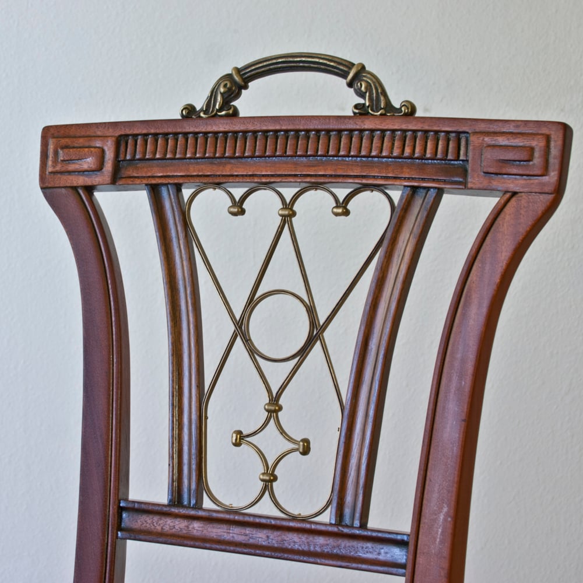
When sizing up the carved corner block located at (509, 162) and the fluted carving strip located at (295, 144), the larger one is the fluted carving strip.
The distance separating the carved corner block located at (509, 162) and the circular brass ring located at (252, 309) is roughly 10 inches.
